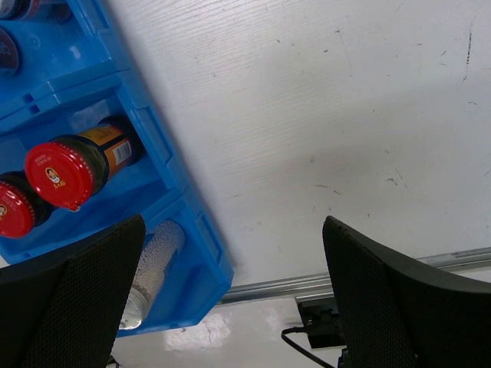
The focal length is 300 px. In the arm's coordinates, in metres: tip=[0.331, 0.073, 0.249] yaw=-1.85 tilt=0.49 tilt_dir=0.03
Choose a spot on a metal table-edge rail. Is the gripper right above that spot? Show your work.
Metal table-edge rail: at (312, 287)
Where the gripper would land: (272, 121)
Offset right in the picture ≈ 0.072 m
Offset up in the picture ≈ -0.255 m
Picture right, in the arm's axes = (cos(yaw), sin(yaw)) = (cos(-1.85), sin(-1.85)) = (-0.276, -0.961)
Picture up, in the arm's axes = (-sin(yaw), cos(yaw)) = (0.961, -0.276)
Move = offset right × picture right + offset up × picture up = 0.072 × (-0.276, -0.961) + (-0.255) × (0.961, -0.276) = (-0.265, 0.001) m
Goal = tip + move = (0.331, 0.073) + (-0.265, 0.001) = (0.066, 0.074) m
Length of the move = √((-0.265)² + 0.001²) = 0.265 m
Lined up (within 0.02 m)? 0.265 ≥ 0.02, so no
